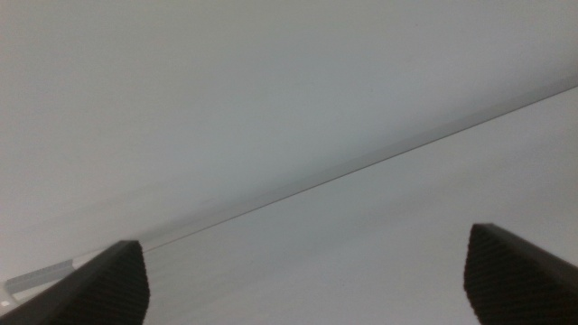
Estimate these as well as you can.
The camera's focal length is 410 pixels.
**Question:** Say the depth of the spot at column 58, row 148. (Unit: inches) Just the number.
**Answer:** 21.4

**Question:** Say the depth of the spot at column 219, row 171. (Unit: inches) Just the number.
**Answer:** 26.3

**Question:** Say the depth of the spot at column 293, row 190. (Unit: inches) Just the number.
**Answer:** 30.0

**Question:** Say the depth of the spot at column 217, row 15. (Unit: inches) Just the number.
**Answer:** 20.7

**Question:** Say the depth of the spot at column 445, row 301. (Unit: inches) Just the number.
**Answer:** 19.8

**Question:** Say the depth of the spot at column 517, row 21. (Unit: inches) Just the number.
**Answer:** 27.9

